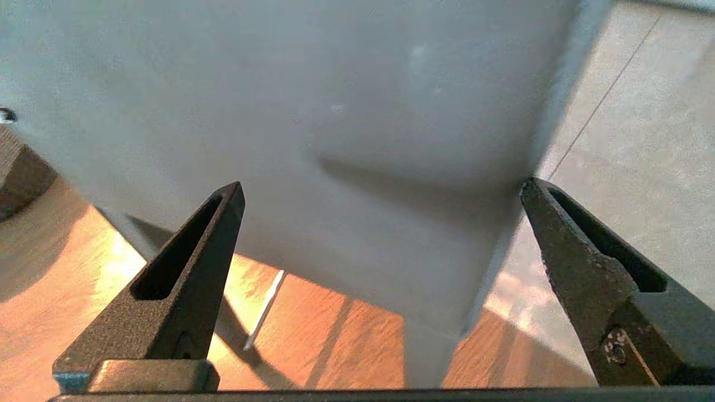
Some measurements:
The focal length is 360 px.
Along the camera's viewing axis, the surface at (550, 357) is 70.2 centimetres out.
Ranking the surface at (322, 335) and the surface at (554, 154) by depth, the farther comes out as the surface at (554, 154).
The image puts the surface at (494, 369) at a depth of 69.9 centimetres.
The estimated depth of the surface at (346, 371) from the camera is 70.8 centimetres.
